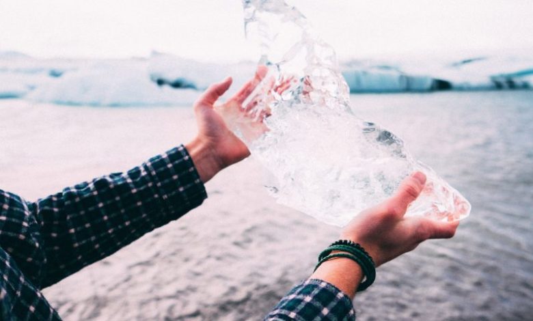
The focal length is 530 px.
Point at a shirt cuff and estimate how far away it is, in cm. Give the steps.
Location: (175, 183)
Edges: (169, 150), (182, 214)
Span in pixels = sqrt((182 - 169)^2 + (214 - 150)^2) = 65 px
Physical span: about 10.2 cm
Distance from the camera = focal length * physical span / span in pixels = 530 * 10.2 / 65 = 83.2 cm
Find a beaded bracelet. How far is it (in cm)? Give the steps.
Location: (353, 255)
Edges: (329, 246), (375, 274)
Span in pixels = sqrt((375 - 329)^2 + (274 - 246)^2) = 54 px
Physical span: about 6.7 cm
Distance from the camera = focal length * physical span / span in pixels = 530 * 6.7 / 54 = 65.8 cm
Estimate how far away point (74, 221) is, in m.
0.77
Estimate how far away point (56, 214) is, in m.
0.76
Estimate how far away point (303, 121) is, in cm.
85.4
